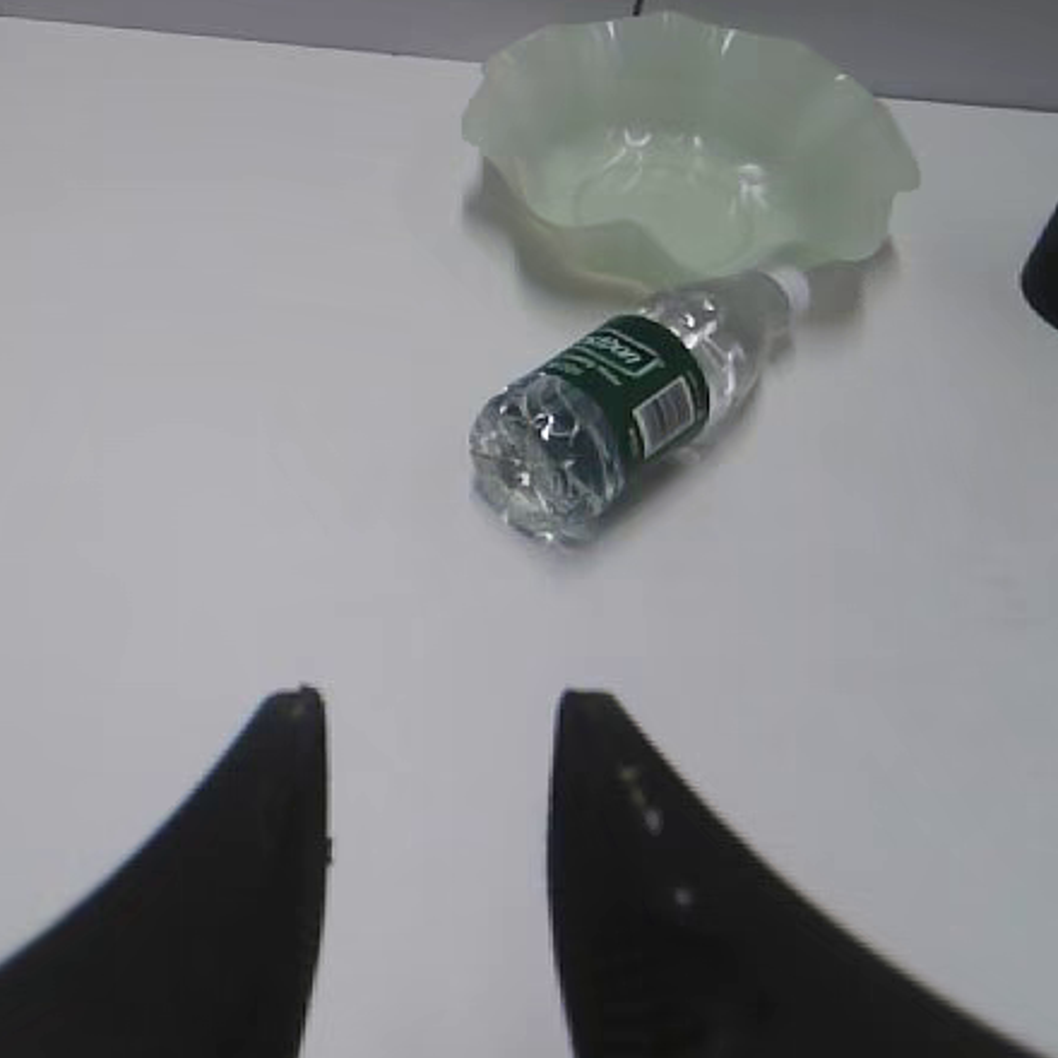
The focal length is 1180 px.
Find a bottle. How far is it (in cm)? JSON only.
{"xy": [638, 393], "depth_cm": 44.0}
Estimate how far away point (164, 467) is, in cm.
47.6
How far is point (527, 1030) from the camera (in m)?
0.340
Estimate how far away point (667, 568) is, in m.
0.458
